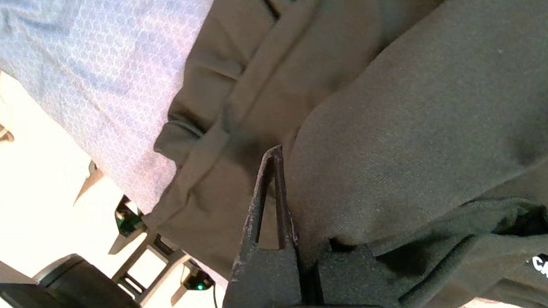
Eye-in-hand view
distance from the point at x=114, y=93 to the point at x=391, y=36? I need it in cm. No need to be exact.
About 20 cm.

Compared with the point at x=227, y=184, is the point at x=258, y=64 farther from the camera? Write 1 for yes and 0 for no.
0

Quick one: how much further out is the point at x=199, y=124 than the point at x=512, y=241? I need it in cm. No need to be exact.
The gap is 6 cm.

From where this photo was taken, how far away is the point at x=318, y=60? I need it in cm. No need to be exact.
Maybe 15 cm.

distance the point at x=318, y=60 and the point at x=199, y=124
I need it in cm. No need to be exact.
roughly 9 cm

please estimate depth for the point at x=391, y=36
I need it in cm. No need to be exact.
Roughly 14 cm.

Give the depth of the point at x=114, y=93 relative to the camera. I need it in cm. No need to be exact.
22 cm, roughly.

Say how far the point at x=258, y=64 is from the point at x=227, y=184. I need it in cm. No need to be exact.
Looks like 8 cm.

